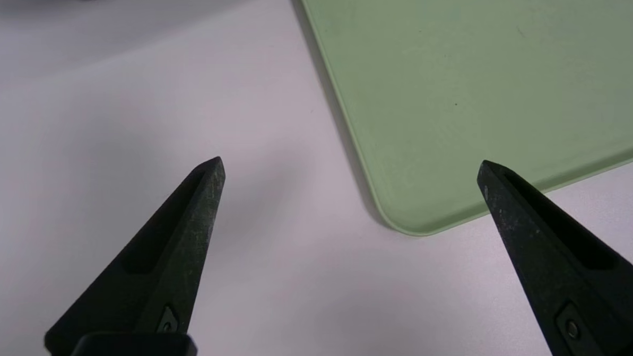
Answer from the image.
Prompt: Give me the range from the camera to the spot at pixel (x=140, y=262). Answer in centimetres. Use a full sentence.
Response: Relative to the camera, the spot at pixel (x=140, y=262) sits at a depth of 7.8 cm.

Prompt: Say the depth of the spot at pixel (x=20, y=330). Answer in centimetres. Use a full sentence.
Response: Along the camera's viewing axis, the spot at pixel (x=20, y=330) is 26.4 cm out.

Prompt: How far apart, point to point, are the spot at pixel (x=140, y=262) and the spot at pixel (x=20, y=330) in centimetres? Use a full sentence.
Response: The estimated distance from the spot at pixel (x=20, y=330) to the spot at pixel (x=140, y=262) is 28.0 cm.

Prompt: how far between the spot at pixel (x=121, y=216) and the spot at pixel (x=161, y=197)
Answer in centimetres. Use a full sentence.
Response: The direct distance between the spot at pixel (x=121, y=216) and the spot at pixel (x=161, y=197) works out to 3.4 cm.

Prompt: How far is the spot at pixel (x=386, y=52) to the spot at pixel (x=390, y=159) in centimetres? Use a full sentence.
Response: The spot at pixel (x=386, y=52) and the spot at pixel (x=390, y=159) sit about 8.6 cm from each other.

Prompt: Say the depth of the spot at pixel (x=121, y=216). Answer in centimetres. Use a full sentence.
Response: The z-distance from the camera to the spot at pixel (x=121, y=216) is 26.9 cm.

Prompt: Estimate the distance between the camera and the spot at pixel (x=390, y=159). Answer in centimetres. Use a full sentence.
Response: From the viewpoint of this photo, the spot at pixel (x=390, y=159) is 26.5 cm away.

Prompt: Compute the depth of the spot at pixel (x=161, y=197) in camera coordinates. Answer in centimetres. Use a full sentence.
Response: The photo places the spot at pixel (x=161, y=197) at a depth of 26.9 cm.

